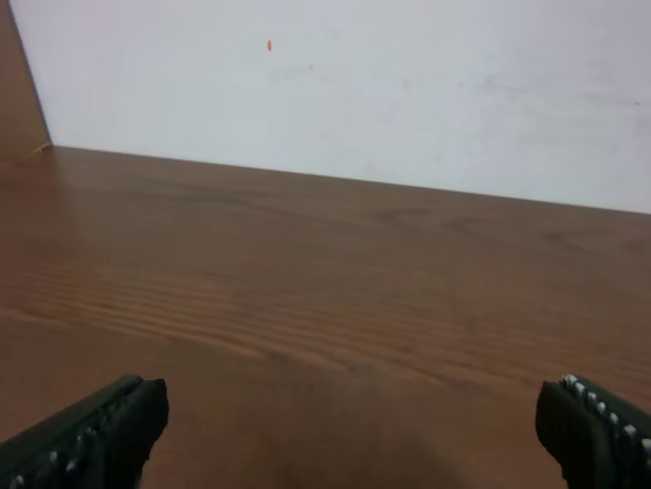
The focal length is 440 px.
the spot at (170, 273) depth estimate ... 42 cm
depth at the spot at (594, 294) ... 41 cm
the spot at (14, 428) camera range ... 28 cm
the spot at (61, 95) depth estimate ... 65 cm
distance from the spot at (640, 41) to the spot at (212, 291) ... 54 cm
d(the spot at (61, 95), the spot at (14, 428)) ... 53 cm
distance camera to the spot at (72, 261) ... 43 cm
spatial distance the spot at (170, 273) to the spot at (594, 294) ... 40 cm
